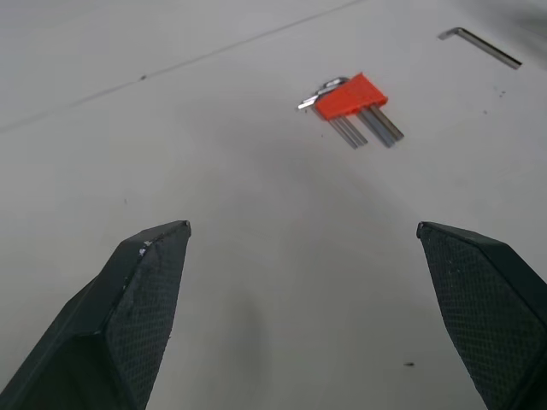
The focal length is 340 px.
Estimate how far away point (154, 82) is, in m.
0.240
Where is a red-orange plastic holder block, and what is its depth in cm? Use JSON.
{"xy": [357, 94], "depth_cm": 24.3}
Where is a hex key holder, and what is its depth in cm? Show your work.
Location: (466, 34)
Endpoints: (446, 31), (518, 60)
Apparent size = √((518 − 446)² + (60 − 31)²) = 78 px
Physical size ≈ 6.9 cm
Depth = focal length × physical size / apparent size = 340 × 6.9 / 78 = 30.1 cm
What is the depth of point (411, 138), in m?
0.235
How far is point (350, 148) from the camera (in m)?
0.224
